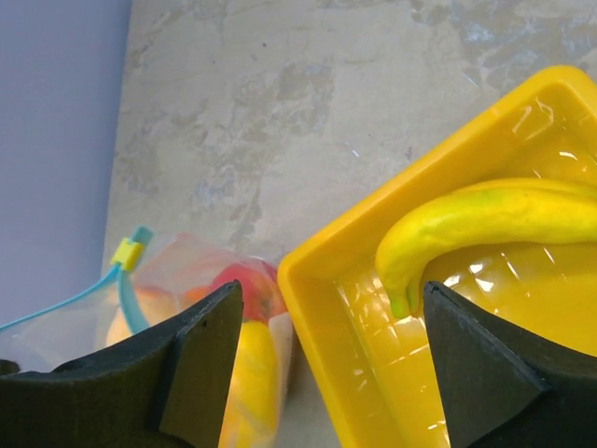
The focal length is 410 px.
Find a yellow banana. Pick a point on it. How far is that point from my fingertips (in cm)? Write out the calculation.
Where the fingertips would meet: pixel (332, 301), depth ≈ 14.8 cm
Yellow banana: pixel (496, 215), depth ≈ 23.2 cm
Forward = object depth - fingertip depth = 23.2 - 14.8 = 8.4 cm
Right of the fingertips ≈ 9.3 cm
Down from the fingertips ≈ -3.4 cm
Distance = √(forward² + right² + down²) = √(8.4² + 9.3² + (-3.4)²) = 13.0 cm
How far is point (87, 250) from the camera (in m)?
0.589
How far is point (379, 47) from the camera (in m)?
0.375
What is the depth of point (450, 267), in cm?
30.9
